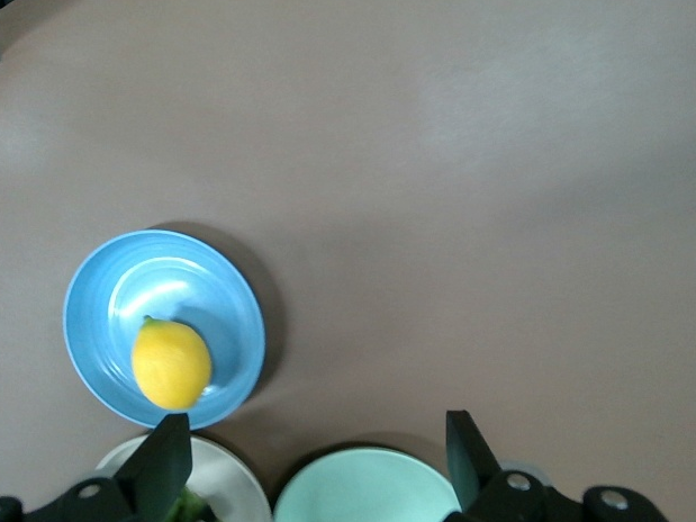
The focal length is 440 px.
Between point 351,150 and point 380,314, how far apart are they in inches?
6.06

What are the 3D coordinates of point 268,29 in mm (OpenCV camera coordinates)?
(-69, -200, 373)

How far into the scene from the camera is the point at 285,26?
37.1 centimetres

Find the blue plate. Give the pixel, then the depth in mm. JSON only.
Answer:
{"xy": [99, 293], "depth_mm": 422}

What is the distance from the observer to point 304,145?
389mm

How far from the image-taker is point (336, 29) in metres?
0.37

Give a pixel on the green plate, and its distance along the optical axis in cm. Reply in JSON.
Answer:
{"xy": [368, 495], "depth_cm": 44.3}

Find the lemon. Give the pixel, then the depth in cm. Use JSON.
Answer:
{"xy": [171, 365], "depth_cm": 37.9}

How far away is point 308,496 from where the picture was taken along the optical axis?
0.45 m

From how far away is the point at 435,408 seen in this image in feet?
1.40

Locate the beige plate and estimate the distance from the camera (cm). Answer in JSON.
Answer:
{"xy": [227, 483], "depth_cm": 44.9}

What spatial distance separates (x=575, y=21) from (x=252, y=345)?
15.57 inches

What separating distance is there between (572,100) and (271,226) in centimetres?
28.3

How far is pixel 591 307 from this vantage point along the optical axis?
0.39 meters

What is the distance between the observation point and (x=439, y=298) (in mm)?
405

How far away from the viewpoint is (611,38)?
348mm

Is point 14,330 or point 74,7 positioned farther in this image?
point 14,330

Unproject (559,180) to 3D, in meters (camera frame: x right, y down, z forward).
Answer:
(0.183, -0.070, 0.374)

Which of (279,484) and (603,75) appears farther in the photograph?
(279,484)

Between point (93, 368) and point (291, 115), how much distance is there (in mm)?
319
